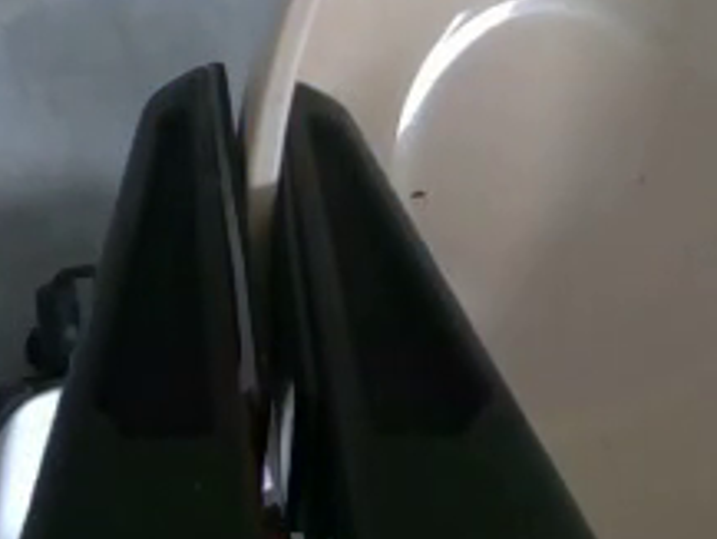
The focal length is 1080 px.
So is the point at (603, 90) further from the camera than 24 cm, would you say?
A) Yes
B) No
B

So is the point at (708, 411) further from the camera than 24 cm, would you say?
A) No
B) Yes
A

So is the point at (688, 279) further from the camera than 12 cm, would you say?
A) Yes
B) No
A

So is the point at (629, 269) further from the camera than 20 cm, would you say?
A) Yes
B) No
B

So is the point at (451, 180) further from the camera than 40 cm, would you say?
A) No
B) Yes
A

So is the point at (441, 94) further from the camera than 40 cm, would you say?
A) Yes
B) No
B

